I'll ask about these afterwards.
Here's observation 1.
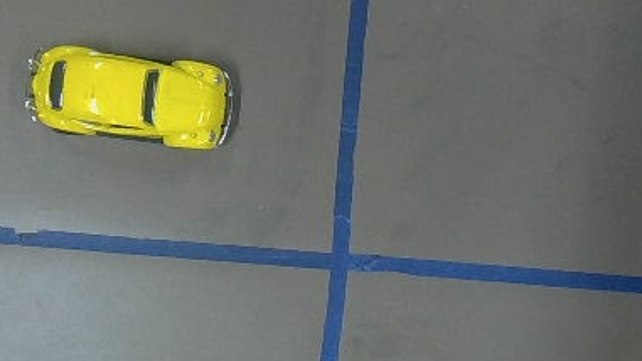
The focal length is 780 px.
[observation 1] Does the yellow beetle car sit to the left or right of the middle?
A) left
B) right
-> A) left
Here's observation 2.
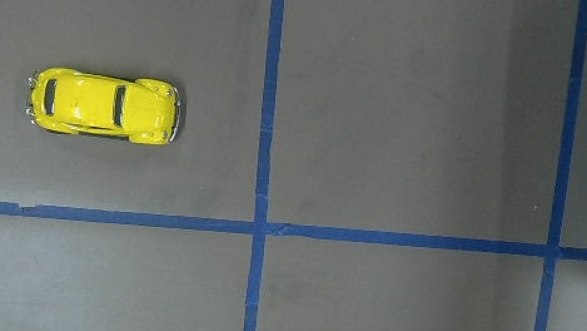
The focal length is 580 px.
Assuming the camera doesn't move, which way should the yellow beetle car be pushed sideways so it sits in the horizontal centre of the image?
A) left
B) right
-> B) right
